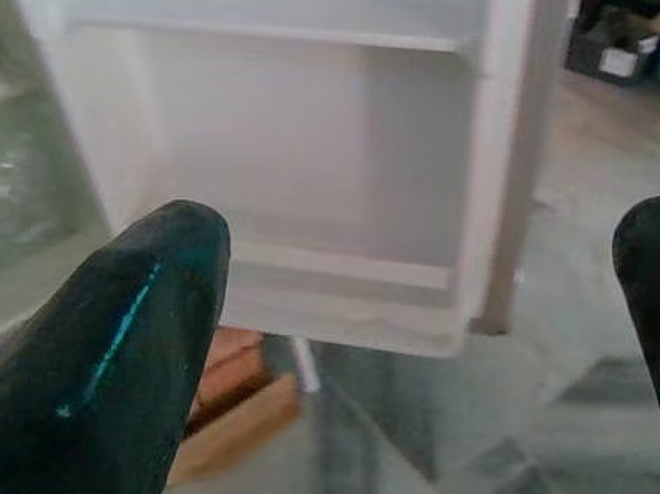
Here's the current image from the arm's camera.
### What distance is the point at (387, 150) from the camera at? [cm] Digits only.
53.8

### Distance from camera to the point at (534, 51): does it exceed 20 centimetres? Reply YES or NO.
YES

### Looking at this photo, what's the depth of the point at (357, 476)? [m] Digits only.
0.861

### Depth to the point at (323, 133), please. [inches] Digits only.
21.8

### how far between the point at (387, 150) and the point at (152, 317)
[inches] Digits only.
18.9

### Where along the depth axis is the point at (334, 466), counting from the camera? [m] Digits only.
0.870

